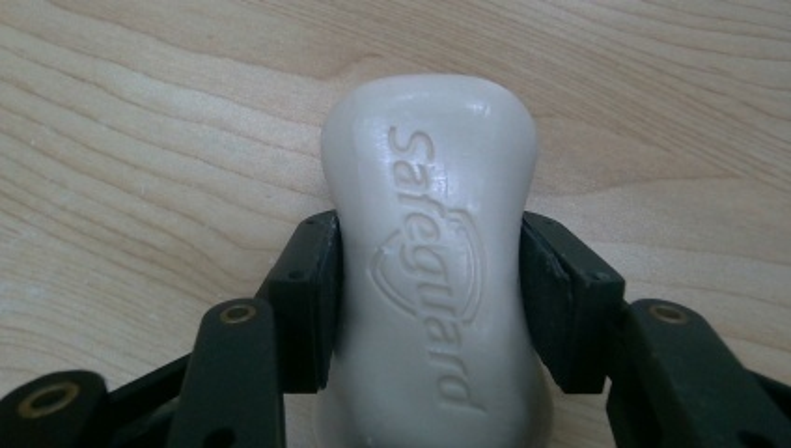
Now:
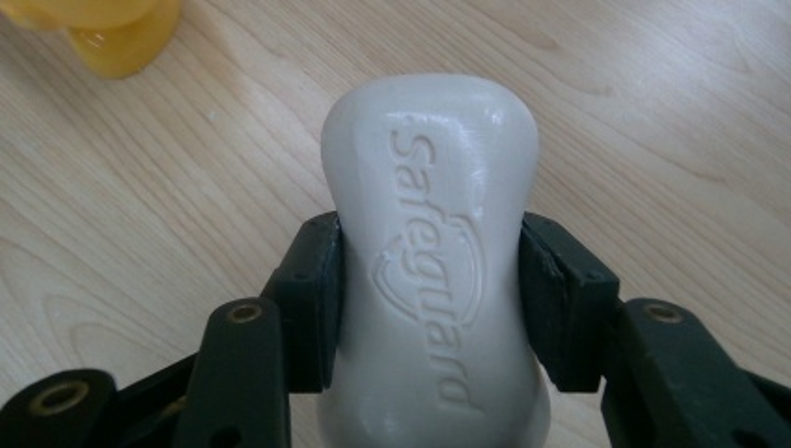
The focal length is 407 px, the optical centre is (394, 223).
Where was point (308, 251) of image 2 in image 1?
on the gripper
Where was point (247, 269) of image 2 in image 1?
[23, 194]
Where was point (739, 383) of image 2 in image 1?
on the gripper
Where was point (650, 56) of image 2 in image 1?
out of view
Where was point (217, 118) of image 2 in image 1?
out of view
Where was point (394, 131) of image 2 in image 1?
moved
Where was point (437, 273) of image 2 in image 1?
moved
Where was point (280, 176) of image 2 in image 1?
[28, 67]
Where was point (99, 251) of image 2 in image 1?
out of view
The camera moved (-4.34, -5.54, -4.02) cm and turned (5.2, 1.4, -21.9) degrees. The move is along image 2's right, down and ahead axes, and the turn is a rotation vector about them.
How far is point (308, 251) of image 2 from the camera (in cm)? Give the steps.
Same point in image 1: it moves with the camera, so can't triangulate
Depth by eye: about 7.9 cm
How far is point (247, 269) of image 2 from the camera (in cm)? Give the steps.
Same point in image 1: (23, 194)
Lens distortion: small
Without the rotation = (23, 194) rotated by (-5.2, -1.4, 21.9) degrees = (43, 91)
Parallax in x = 43 - 247 = -204 px
Pixels from centre = 43 - 394 = -351 px
Depth = (focal length * move right - pixels from centre * move ahead) / parallax = (407 * (-4.34) - (-351) * (-4.02)) / (-204) = (-1766.38 - 1411.02) / (-204) = -3177.4 / (-204) = 15.6 cm
